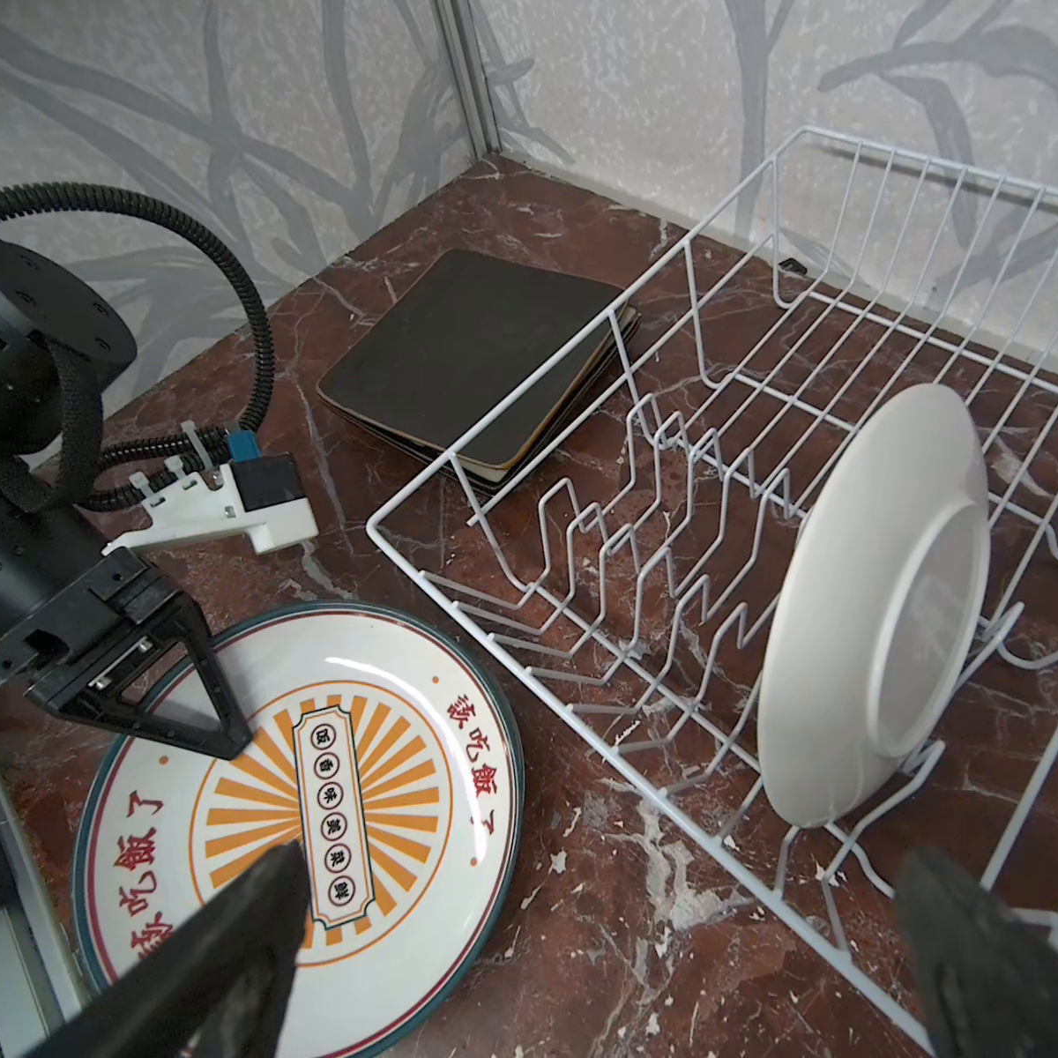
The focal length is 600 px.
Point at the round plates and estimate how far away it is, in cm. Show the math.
Location: (309, 787)
Edge pixels: (117, 742), (501, 901)
Size in pixels = sqrt((501 - 117)**2 + (901 - 742)**2) = 416 px
Actual size ~ 21.8 cm
Depth = focal length * actual size / size in pixels = 600 * 21.8 / 416 = 31.4 cm
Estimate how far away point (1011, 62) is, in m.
0.401
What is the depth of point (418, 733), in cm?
35.7
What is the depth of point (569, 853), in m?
0.333
